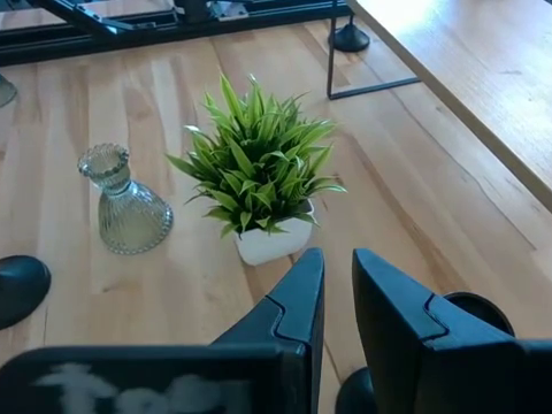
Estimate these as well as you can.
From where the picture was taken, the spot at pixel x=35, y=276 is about 344 mm away.
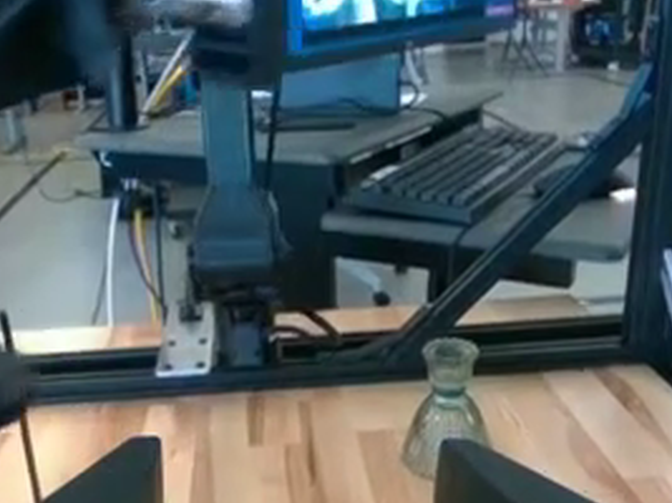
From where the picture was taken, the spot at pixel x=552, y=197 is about 708 mm away.
